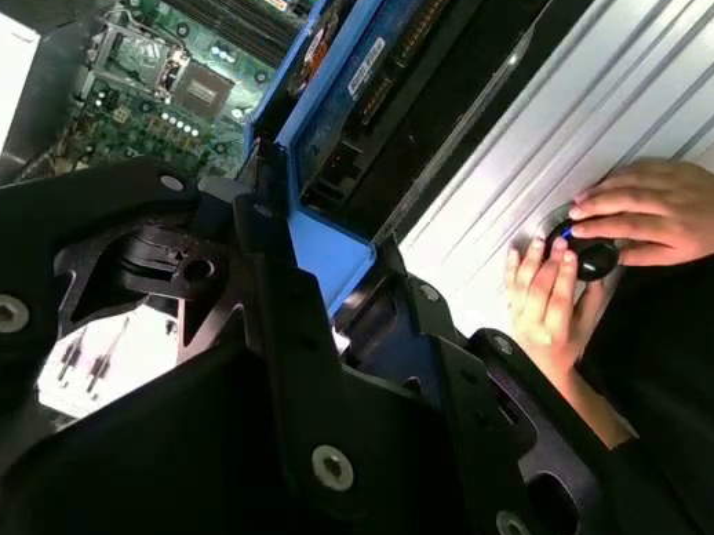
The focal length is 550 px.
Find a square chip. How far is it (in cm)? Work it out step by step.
Location: (201, 91)
Edge pixels: (180, 80), (224, 103)
Span in the image = sqrt((224 - 180)**2 + (103 - 80)**2) = 50 px
Actual span ~ 4.2 cm
Depth = focal length * actual span / span in the image = 550 * 4.2 / 50 = 46.2 cm
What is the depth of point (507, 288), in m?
0.570
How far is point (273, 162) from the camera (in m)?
0.149
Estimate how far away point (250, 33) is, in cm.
44.5
